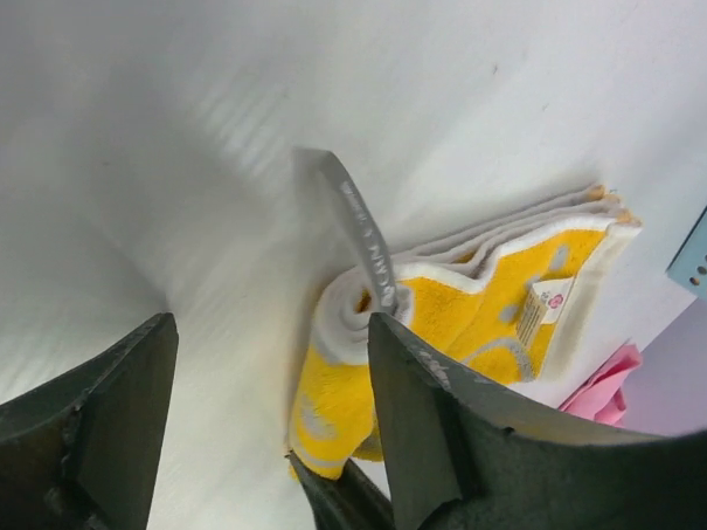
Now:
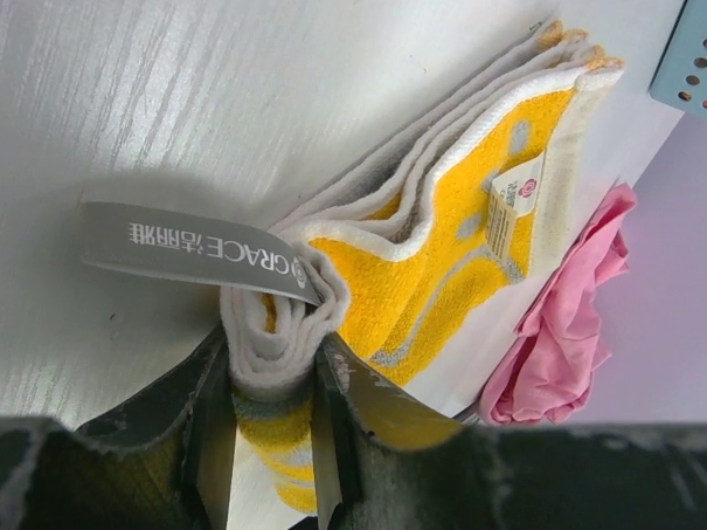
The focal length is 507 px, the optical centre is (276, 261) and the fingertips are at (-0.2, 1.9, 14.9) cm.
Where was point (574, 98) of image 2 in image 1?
[604, 240]
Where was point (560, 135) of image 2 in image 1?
[588, 268]
